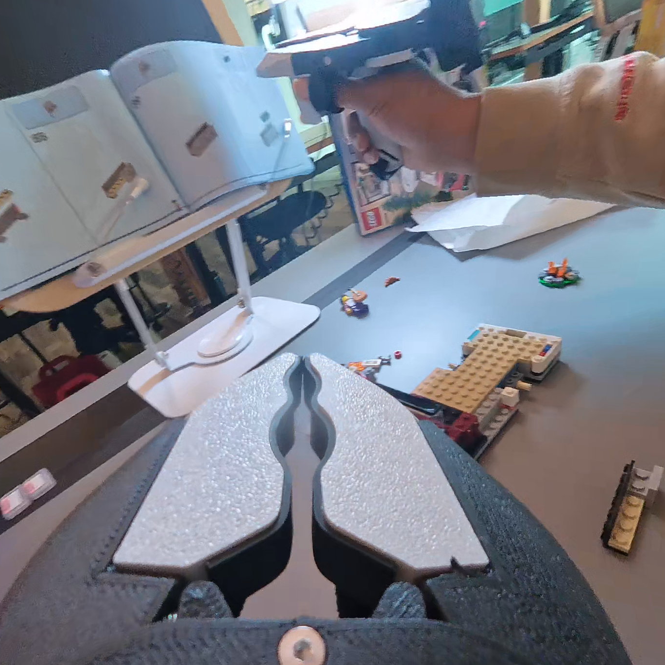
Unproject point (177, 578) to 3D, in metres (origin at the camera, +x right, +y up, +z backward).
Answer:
(-0.025, -0.039, -0.056)

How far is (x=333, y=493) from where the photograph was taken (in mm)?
73

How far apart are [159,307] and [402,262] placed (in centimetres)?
273.7

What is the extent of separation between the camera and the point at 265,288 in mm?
624

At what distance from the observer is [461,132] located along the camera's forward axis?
0.340 m

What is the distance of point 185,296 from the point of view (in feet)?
9.065

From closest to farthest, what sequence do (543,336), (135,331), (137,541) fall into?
(137,541) < (543,336) < (135,331)

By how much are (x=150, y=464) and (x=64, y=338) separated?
145.58 inches

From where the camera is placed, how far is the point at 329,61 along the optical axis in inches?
12.83

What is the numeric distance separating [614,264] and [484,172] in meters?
0.176

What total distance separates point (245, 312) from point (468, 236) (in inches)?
11.86

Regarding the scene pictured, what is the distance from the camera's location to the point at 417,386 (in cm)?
30.2

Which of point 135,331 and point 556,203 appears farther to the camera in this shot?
point 135,331

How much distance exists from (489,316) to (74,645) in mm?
395

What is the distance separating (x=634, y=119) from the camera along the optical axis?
29.9 centimetres

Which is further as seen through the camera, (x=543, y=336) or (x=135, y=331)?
(x=135, y=331)

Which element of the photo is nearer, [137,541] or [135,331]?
[137,541]

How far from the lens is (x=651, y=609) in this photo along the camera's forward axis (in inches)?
6.57

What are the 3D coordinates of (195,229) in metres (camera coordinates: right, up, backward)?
(-0.133, 0.097, -0.386)

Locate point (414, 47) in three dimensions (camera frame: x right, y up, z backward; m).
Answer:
(0.057, 0.201, -0.319)

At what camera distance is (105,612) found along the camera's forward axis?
0.050 meters

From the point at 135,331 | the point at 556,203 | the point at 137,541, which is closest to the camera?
the point at 137,541

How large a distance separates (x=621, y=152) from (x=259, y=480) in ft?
1.144
